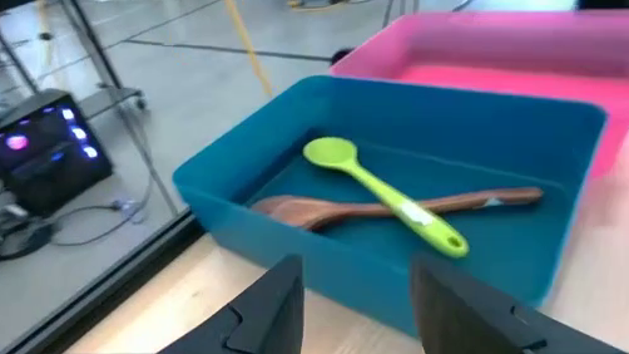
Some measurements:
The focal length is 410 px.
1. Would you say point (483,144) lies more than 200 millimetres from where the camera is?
yes
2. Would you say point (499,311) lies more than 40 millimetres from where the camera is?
yes
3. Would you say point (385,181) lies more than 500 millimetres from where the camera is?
no
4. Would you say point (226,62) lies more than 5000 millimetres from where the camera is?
no
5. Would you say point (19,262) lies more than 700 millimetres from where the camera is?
yes
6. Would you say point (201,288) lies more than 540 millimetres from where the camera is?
no
